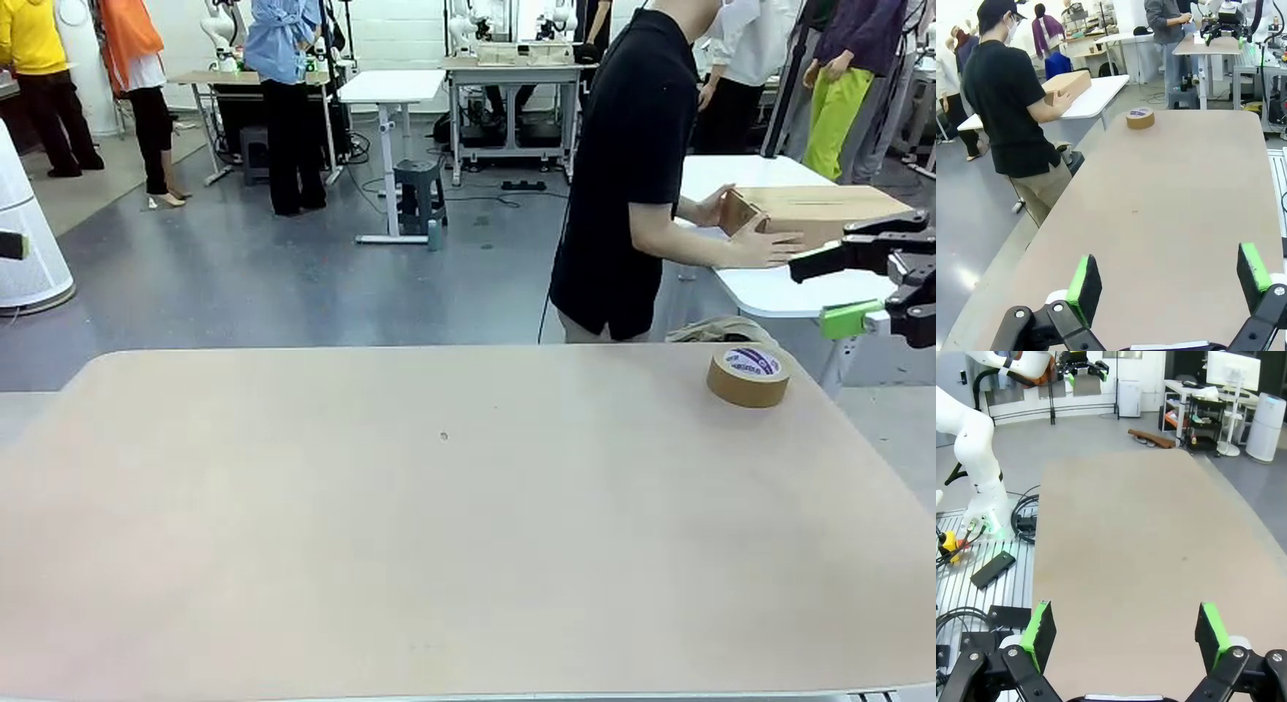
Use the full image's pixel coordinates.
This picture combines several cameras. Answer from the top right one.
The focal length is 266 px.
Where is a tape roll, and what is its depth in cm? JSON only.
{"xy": [1140, 116], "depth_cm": 95.1}
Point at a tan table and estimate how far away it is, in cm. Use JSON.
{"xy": [1157, 212], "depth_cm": 64.0}
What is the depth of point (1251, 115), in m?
1.01
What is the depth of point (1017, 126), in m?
0.91
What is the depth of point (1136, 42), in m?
4.16
